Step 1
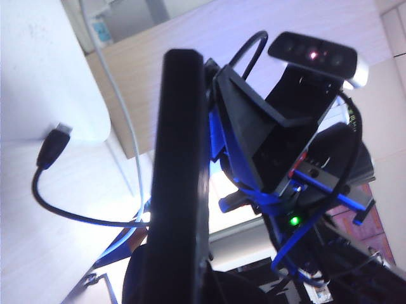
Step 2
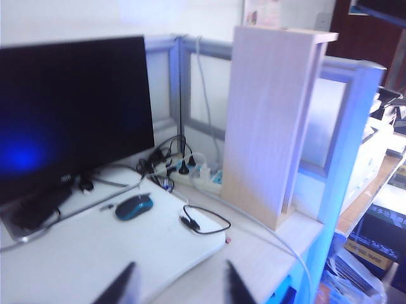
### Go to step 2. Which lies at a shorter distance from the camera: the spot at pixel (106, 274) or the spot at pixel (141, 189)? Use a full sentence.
Of the spot at pixel (106, 274) and the spot at pixel (141, 189), nearest the camera position is the spot at pixel (106, 274).

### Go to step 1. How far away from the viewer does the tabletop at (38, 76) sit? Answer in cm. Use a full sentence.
The picture puts the tabletop at (38, 76) at a depth of 26.7 cm.

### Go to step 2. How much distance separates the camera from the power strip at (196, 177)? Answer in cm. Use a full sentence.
The z-distance from the camera to the power strip at (196, 177) is 97.1 cm.

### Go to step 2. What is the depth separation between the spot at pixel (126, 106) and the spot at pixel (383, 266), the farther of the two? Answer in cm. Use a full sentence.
With the spot at pixel (126, 106) set to zero depth, the spot at pixel (383, 266) sits at 62.0 cm.

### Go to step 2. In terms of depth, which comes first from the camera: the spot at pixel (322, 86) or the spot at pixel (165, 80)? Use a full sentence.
In the depth comparison of the spot at pixel (322, 86) and the spot at pixel (165, 80), the closer one is the spot at pixel (322, 86).

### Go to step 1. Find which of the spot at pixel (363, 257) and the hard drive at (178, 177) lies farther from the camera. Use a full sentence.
Checking the spot at pixel (363, 257) against the hard drive at (178, 177), the farther from the camera turns out to be the spot at pixel (363, 257).

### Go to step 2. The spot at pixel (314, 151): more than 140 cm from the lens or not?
No

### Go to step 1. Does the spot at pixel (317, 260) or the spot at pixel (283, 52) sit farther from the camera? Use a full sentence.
Between the spot at pixel (317, 260) and the spot at pixel (283, 52), the more distant from the lens is the spot at pixel (317, 260).

